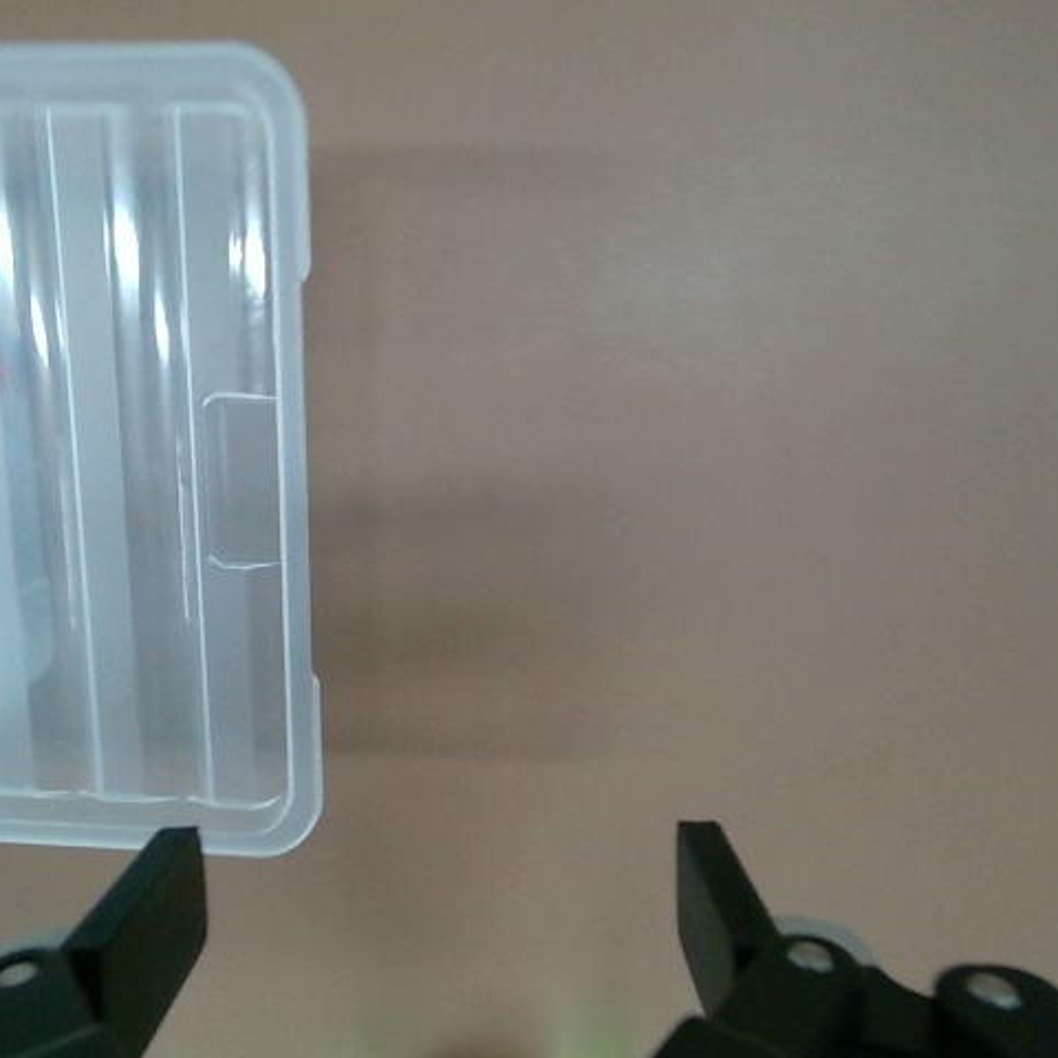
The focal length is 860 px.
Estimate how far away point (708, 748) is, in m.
0.60
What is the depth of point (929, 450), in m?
0.55
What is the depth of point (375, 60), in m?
0.53
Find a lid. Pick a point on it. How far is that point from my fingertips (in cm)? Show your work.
Where the fingertips would meet: pixel (440, 843), depth ~ 16.4 cm
Lid: pixel (102, 541), depth ~ 49.2 cm
Ahead = object depth - fingertip depth = 49.2 - 16.4 = 32.8 cm
Right of the fingertips ~ -21.8 cm
Down from the fingertips ~ -5.5 cm
Straight-line distance = sqrt(ahead**2 + right**2 + down**2) = sqrt(32.8**2 + (-21.8)**2 + (-5.5)**2) = 39.8 cm
